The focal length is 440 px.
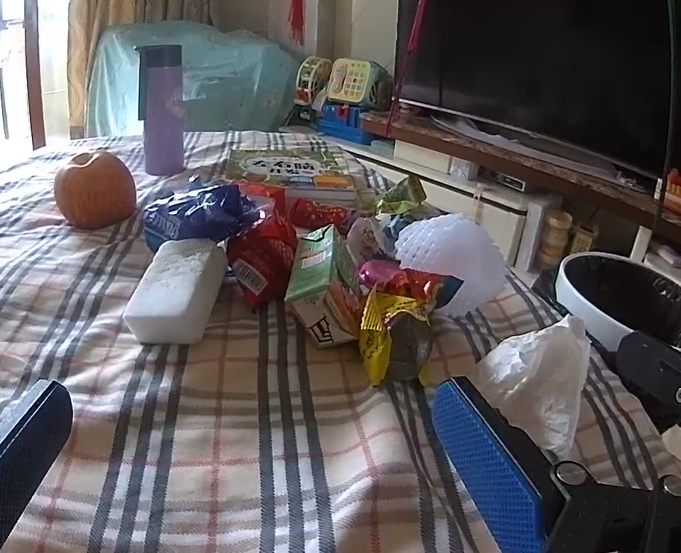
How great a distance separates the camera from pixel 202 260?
28.8 cm

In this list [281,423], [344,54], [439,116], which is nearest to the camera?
[281,423]

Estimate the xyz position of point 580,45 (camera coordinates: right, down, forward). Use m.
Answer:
(0.816, -0.705, 1.118)

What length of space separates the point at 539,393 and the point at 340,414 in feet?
0.387

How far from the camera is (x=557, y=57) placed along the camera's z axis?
1195 mm

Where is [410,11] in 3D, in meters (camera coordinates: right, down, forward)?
(0.317, -1.001, 1.464)

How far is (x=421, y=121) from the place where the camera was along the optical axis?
1.610 meters

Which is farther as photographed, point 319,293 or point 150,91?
point 150,91

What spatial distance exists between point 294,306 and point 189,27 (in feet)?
7.880

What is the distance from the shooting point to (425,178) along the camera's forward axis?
4.852 feet

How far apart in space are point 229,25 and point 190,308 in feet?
9.088

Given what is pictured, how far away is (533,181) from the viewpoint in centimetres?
123.7

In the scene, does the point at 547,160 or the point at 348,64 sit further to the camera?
the point at 348,64

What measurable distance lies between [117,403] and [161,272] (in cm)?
10.1

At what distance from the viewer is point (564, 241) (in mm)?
1252

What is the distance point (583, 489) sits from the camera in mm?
67

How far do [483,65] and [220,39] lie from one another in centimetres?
131.8

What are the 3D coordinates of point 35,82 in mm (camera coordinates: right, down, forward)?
(-1711, -1136, 1896)

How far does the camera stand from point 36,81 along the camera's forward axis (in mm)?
1899

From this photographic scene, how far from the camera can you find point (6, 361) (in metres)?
0.227

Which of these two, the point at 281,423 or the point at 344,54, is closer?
the point at 281,423

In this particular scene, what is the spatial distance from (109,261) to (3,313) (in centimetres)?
11.3

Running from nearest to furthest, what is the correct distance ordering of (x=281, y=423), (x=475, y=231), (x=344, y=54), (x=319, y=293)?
(x=281, y=423) → (x=319, y=293) → (x=475, y=231) → (x=344, y=54)
